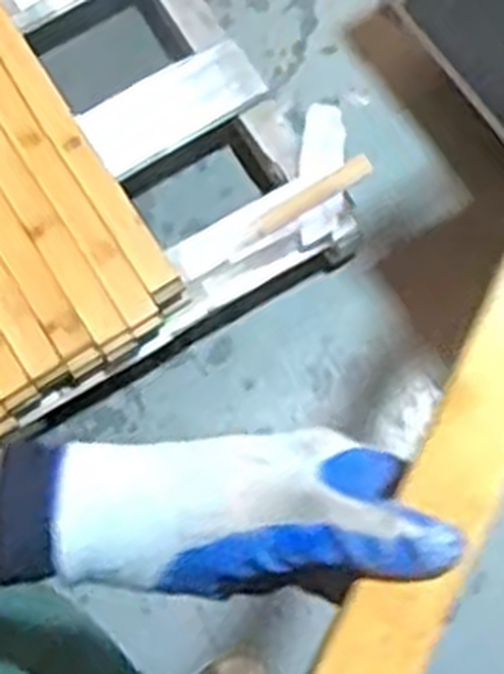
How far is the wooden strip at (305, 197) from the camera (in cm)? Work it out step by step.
Edges: (254, 233), (369, 162)
Actual span ≈ 17.6 cm
Span in pixels = √((369 − 254)² + (233 − 162)²) = 135 px
Focal length ≈ 1090 px
Distance from the camera = focal length × actual span / span in pixels = 1090 × 17.6 / 135 = 142.1 cm
